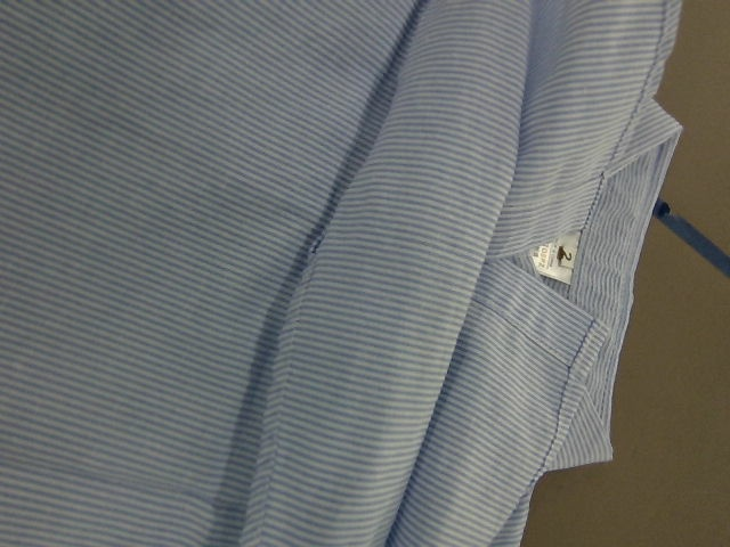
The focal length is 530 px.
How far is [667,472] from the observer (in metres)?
0.260

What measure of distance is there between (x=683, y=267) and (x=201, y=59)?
247mm

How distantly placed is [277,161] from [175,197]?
3.8 centimetres

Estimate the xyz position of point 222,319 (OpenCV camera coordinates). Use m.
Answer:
(-0.051, 0.017, 0.186)

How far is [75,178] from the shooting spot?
0.564 ft

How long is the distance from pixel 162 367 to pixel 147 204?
0.056 meters

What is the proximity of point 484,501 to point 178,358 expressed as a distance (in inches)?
4.95

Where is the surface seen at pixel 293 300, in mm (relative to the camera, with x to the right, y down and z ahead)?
(-27, 11, 196)

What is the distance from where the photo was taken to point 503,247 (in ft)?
0.685

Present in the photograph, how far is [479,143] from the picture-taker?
19.4 cm

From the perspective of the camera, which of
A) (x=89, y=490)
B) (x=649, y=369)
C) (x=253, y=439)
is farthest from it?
(x=649, y=369)

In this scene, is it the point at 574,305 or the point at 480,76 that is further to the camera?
the point at 574,305

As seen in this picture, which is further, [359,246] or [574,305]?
[574,305]

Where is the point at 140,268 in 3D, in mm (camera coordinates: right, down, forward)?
(-76, -1, 179)

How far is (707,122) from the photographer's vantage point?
280 millimetres

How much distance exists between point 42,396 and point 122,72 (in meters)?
0.107

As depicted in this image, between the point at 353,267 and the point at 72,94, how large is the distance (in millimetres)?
108

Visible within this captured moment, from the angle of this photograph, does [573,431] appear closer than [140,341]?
No

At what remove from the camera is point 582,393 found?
22.5 cm

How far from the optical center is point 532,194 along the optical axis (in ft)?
0.664

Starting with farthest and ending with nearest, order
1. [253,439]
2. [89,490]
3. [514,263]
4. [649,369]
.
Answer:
[649,369] → [514,263] → [253,439] → [89,490]

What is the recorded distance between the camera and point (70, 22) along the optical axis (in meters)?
0.167

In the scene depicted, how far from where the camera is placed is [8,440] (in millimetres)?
159
